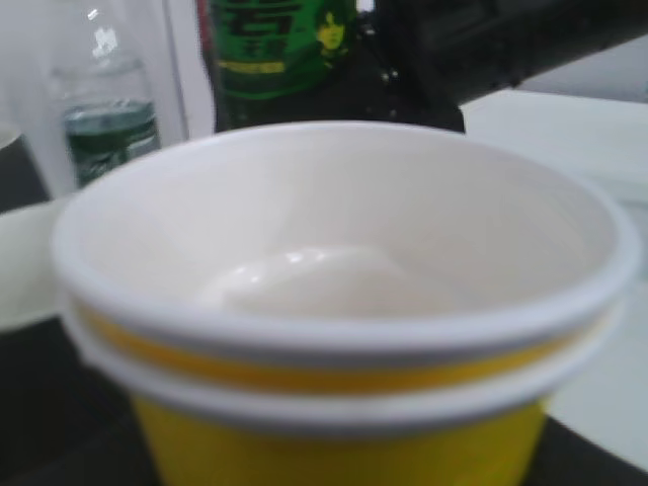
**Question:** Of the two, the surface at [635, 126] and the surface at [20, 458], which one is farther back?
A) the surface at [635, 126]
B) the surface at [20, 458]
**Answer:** A) the surface at [635, 126]

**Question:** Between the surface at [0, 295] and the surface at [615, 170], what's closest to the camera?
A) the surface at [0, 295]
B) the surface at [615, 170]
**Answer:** A) the surface at [0, 295]

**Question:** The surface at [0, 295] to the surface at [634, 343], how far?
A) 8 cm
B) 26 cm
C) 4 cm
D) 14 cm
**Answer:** B) 26 cm

